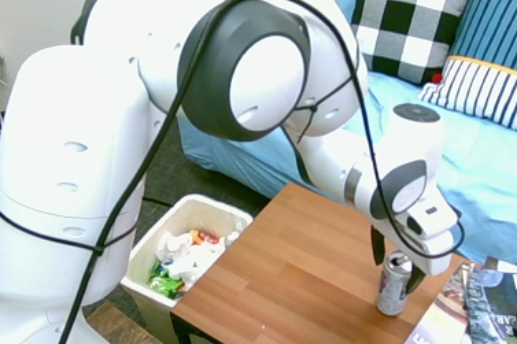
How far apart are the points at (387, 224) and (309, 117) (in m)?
0.421
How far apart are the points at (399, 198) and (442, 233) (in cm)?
13.9
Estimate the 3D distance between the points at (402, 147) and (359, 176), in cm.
7.0
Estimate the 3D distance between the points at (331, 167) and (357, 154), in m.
0.041
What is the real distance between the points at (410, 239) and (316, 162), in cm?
21.8
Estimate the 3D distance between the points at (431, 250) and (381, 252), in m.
0.183
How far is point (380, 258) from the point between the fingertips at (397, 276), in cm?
4.4
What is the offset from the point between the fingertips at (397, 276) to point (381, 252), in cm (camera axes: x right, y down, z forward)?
-2.6, -4.2, 0.5
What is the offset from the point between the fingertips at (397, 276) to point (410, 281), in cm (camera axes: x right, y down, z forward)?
1.0, 0.3, -6.0
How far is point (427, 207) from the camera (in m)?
0.829
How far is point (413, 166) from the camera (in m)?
0.739
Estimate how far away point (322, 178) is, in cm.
78.3
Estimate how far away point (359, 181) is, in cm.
73.8
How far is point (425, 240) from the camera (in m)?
0.825
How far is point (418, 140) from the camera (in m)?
0.748
